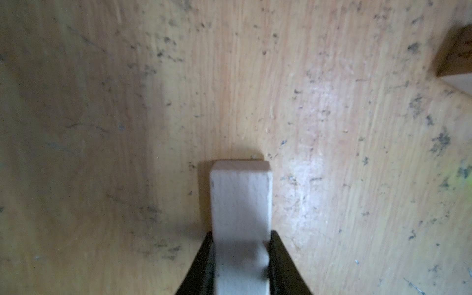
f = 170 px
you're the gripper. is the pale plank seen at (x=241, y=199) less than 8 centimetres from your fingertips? Yep.
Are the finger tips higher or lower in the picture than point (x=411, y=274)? Higher.
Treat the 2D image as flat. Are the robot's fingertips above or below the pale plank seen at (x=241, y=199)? Below.
